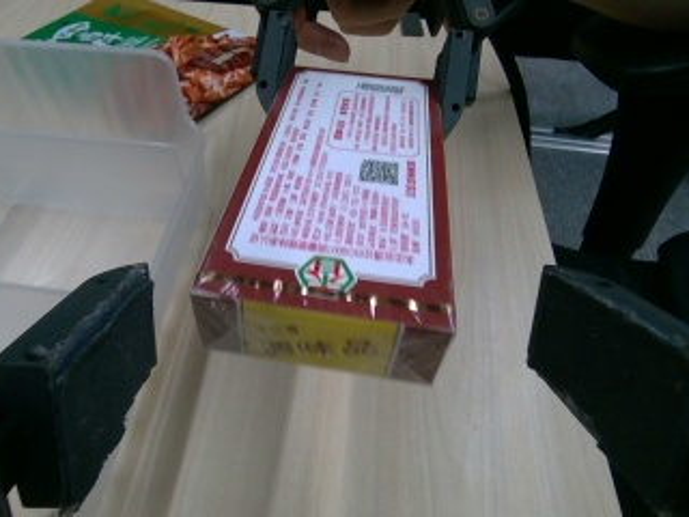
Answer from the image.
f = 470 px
farthest of point (399, 462) and point (134, 39):
Point (134, 39)
farthest of point (18, 330) and point (227, 309):
Point (18, 330)
farthest of point (517, 287) and point (683, 31):
Point (683, 31)
point (591, 418) z-depth:
8.3 centimeters
range point (399, 462) to point (517, 287):
12.9 centimeters
